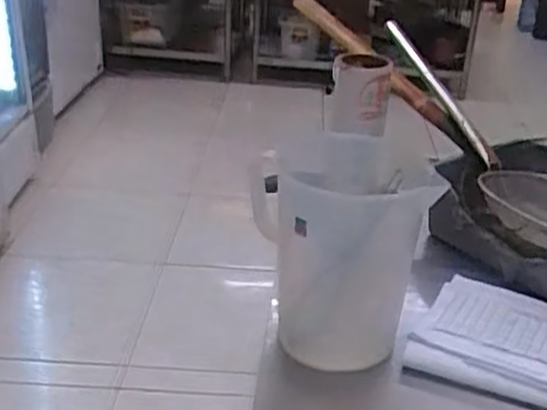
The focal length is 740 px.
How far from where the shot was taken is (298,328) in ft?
3.35

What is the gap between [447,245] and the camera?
1.32 meters

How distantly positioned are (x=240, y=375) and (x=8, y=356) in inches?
31.36

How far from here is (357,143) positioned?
117.5 centimetres

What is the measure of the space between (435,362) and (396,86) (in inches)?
21.80

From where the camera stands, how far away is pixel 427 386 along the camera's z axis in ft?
3.24

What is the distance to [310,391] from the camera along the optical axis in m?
1.00

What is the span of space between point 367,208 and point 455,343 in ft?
0.84

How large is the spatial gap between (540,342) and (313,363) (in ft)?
1.09

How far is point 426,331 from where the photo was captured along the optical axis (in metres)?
1.06

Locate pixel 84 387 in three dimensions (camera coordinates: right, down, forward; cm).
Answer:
(-60.2, 58.5, 239.2)

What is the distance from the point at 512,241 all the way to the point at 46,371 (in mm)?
1765

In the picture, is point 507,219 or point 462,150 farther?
point 462,150

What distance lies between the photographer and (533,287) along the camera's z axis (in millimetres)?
1217

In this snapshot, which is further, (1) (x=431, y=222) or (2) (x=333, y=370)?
(1) (x=431, y=222)

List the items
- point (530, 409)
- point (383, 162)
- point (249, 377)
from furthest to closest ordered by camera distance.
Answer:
point (249, 377) → point (383, 162) → point (530, 409)

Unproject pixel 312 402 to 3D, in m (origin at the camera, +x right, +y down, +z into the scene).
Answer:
(0.053, 0.266, 0.988)

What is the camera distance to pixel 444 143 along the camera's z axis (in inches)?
56.14

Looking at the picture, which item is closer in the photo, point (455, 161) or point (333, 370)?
point (333, 370)

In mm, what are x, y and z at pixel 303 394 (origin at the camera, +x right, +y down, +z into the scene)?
(41, 257, 998)

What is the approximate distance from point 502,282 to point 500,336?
191mm

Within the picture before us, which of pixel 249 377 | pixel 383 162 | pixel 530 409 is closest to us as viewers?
pixel 530 409

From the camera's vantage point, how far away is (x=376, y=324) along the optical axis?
1010mm
